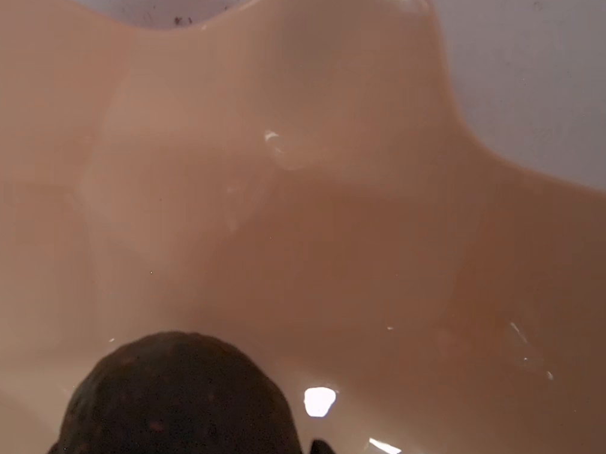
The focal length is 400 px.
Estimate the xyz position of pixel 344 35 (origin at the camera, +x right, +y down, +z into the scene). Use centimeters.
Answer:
(0.8, -4.0, 9.6)

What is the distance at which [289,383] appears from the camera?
0.140 metres

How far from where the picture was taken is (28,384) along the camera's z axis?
4.61 inches

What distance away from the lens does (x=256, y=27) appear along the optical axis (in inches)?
3.62

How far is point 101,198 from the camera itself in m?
0.111

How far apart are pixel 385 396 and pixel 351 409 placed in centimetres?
1.2

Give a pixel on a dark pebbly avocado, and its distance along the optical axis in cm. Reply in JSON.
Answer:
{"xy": [181, 412], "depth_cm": 6.9}

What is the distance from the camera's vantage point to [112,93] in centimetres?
9.6

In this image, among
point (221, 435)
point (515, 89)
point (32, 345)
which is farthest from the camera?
point (515, 89)

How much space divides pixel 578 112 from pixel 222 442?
19.4 centimetres

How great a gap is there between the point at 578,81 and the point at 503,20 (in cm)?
3.8

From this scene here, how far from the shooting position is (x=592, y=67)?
8.04 inches

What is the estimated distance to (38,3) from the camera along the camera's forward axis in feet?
0.269

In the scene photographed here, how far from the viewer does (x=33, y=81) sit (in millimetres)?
88

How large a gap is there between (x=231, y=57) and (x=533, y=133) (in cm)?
14.4

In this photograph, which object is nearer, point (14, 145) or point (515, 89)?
point (14, 145)

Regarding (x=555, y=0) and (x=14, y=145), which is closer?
(x=14, y=145)

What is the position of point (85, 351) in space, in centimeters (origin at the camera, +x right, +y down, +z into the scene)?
(-7.4, 4.0, 12.3)
